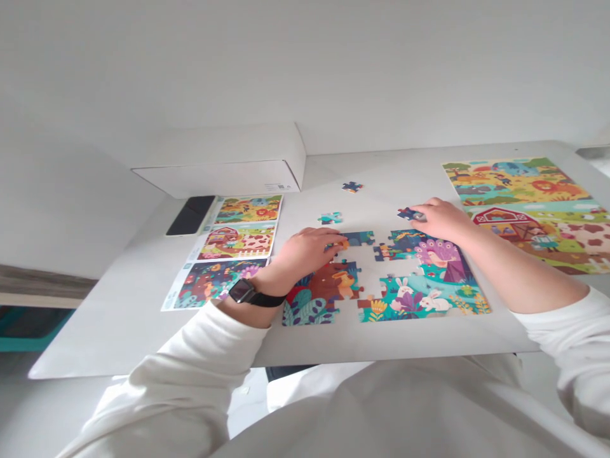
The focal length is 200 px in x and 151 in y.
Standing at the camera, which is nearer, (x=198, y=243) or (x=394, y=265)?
(x=394, y=265)

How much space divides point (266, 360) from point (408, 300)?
265 mm

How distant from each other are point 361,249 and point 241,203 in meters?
0.369

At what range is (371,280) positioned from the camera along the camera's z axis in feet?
1.172

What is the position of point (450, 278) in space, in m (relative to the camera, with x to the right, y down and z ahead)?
(0.267, 0.124, 0.314)

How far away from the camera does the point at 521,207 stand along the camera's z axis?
1.187 ft

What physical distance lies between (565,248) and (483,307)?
0.258 meters

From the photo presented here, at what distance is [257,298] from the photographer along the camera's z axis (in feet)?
1.029

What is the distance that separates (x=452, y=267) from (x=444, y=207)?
0.158 m

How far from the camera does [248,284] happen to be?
322mm

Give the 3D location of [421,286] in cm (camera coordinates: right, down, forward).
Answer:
(21.1, 14.0, 32.1)

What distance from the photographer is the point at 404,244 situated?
1.272ft

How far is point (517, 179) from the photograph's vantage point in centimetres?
41.8

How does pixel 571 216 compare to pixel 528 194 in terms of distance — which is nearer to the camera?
pixel 571 216

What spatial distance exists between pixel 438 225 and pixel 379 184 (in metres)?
0.259

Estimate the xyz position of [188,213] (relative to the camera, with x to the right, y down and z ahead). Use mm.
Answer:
(-282, -52, 610)

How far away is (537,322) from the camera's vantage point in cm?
20.4

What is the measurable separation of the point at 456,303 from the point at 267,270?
329mm

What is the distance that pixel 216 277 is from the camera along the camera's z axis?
0.461m

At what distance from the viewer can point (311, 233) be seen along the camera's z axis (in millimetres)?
386
